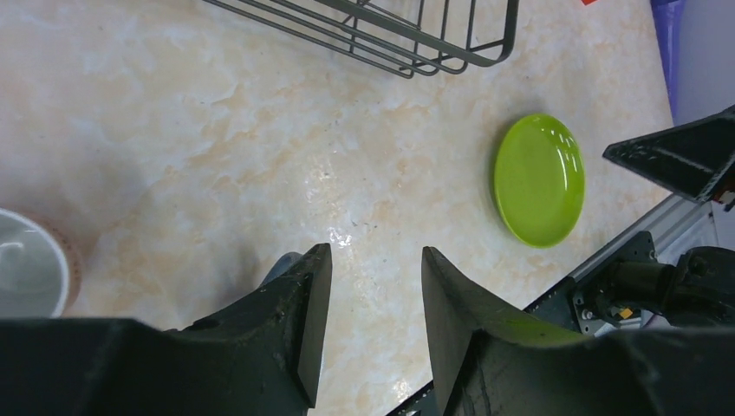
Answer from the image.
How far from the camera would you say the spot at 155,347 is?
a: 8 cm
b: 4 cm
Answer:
b
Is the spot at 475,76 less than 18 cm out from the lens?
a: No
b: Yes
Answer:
a
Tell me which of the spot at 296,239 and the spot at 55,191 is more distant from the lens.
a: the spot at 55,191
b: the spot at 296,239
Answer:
b
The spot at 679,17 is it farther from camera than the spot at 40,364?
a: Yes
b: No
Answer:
a
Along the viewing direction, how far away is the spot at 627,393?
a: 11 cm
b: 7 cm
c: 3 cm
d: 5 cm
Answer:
c
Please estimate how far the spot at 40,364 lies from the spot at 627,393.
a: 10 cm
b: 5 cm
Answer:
b
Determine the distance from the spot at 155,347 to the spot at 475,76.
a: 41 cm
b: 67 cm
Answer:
a
